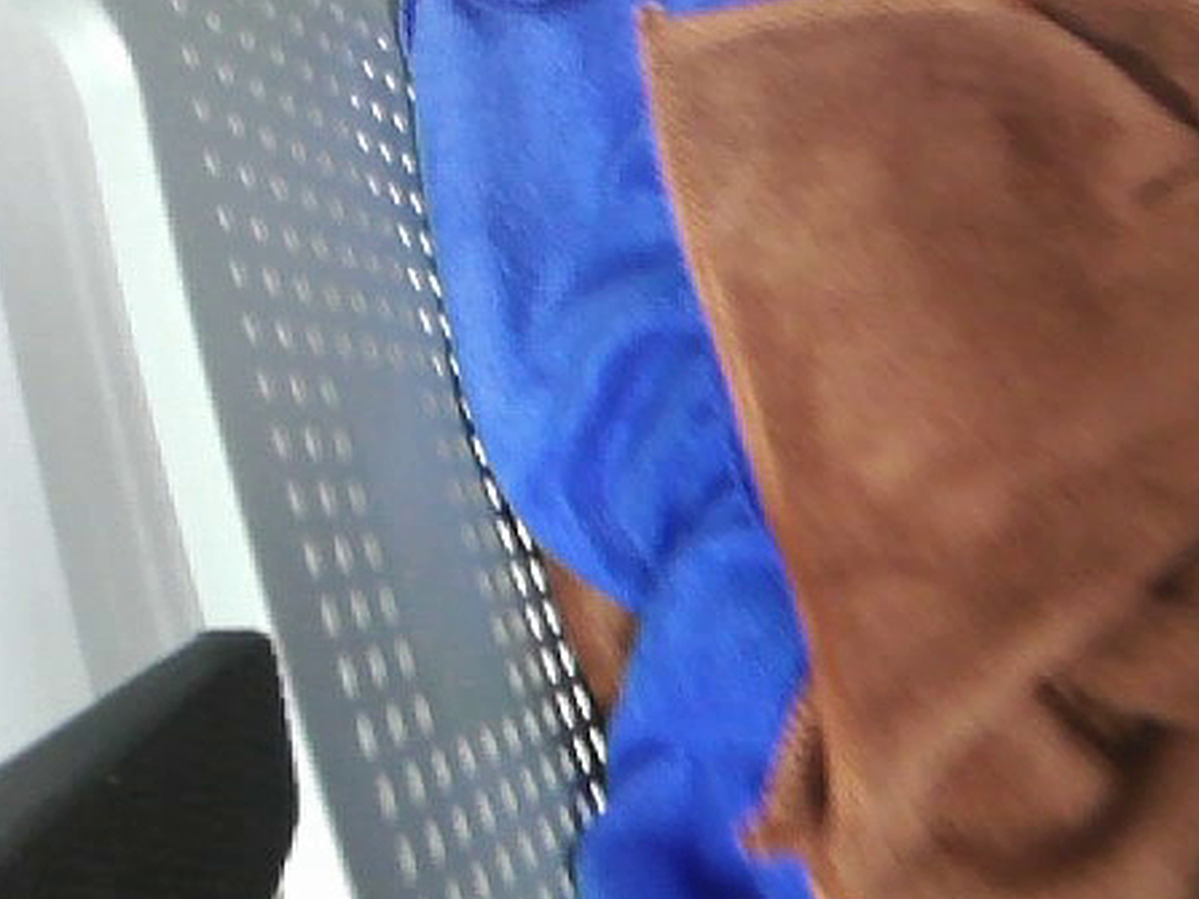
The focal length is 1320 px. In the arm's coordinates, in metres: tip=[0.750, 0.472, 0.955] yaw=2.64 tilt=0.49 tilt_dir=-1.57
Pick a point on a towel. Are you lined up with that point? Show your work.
Towel: at (1068, 446)
Where the gripper would land: (953, 577)
Error right in the image ≈ 0.021 m
Error up in the image ≈ 0.024 m
Image right, in the arm's axes = (cos(yaw), sin(yaw)) = (cos(2.64), sin(2.64)) = (-0.877, 0.481)
Image up, in the arm's axes = (-sin(yaw), cos(yaw)) = (-0.481, -0.877)
Move = error right × image right + error up × image up = 0.021 × (-0.877, 0.481) + 0.024 × (-0.481, -0.877) = (-0.030, -0.011) m
Goal = tip + move = (0.750, 0.472) + (-0.030, -0.011) = (0.720, 0.461) m
Distance to move = √((-0.030)² + (-0.011)²) = 0.032 m
Lined up (within 0.02 m)? 0.032 ≥ 0.02, so no
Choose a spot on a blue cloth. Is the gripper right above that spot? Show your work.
Blue cloth: at (612, 312)
Where the gripper would land: (953, 577)
Error right in the image ≈ -0.080 m
Error up in the image ≈ 0.053 m
Image right, in the arm's axes = (cos(yaw), sin(yaw)) = (cos(2.64), sin(2.64)) = (-0.877, 0.481)
Image up, in the arm's axes = (-sin(yaw), cos(yaw)) = (-0.481, -0.877)
Move = error right × image right + error up × image up = -0.080 × (-0.877, 0.481) + 0.053 × (-0.481, -0.877) = (0.045, -0.085) m
Goal = tip + move = (0.750, 0.472) + (0.045, -0.085) = (0.795, 0.387) m
Distance to move = √(0.045² + (-0.085)²) = 0.096 m
Lined up (within 0.02 m)? 0.096 ≥ 0.02, so no
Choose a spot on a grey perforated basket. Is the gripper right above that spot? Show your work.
Grey perforated basket: at (293, 312)
Where the gripper would land: (953, 577)
Error right in the image ≈ -0.122 m
Error up in the image ≈ 0.047 m
Image right, in the arm's axes = (cos(yaw), sin(yaw)) = (cos(2.64), sin(2.64)) = (-0.877, 0.481)
Image up, in the arm's axes = (-sin(yaw), cos(yaw)) = (-0.481, -0.877)
Move = error right × image right + error up × image up = -0.122 × (-0.877, 0.481) + 0.047 × (-0.481, -0.877) = (0.084, -0.100) m
Goal = tip + move = (0.750, 0.472) + (0.084, -0.100) = (0.834, 0.372) m
Distance to move = √(0.084² + (-0.100)²) = 0.131 m
Lined up (within 0.02 m)? 0.131 ≥ 0.02, so no
